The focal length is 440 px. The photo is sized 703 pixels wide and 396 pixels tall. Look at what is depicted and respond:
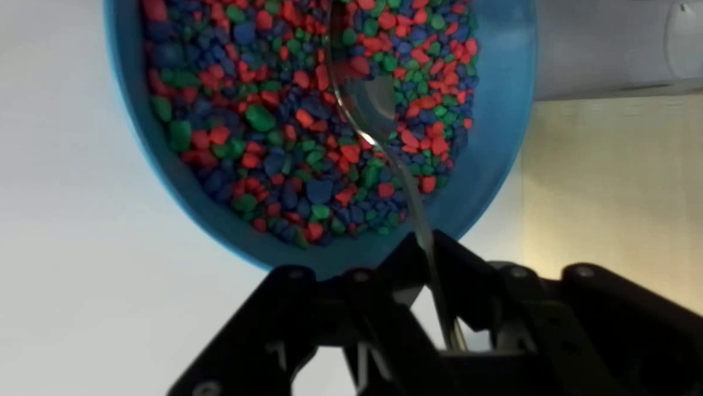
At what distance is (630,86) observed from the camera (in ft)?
1.165

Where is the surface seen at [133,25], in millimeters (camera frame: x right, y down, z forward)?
(-67, -53, 133)

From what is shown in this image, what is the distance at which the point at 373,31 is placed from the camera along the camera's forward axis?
0.188 m

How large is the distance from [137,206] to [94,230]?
0.061 feet

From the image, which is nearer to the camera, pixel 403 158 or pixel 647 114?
pixel 403 158

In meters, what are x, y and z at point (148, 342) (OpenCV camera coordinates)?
(-0.093, 0.066, 0.197)

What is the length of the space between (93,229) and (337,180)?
4.05 inches

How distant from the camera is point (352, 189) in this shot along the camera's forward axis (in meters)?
0.192

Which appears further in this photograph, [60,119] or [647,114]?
[647,114]

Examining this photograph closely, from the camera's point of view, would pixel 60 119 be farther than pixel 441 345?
No

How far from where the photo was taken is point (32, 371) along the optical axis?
175 mm

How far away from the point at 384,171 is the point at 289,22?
0.074m

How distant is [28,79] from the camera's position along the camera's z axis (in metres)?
0.160

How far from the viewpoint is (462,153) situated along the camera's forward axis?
0.218 m

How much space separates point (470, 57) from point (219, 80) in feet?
0.400

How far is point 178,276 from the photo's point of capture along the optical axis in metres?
0.199

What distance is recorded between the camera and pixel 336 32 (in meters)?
0.184
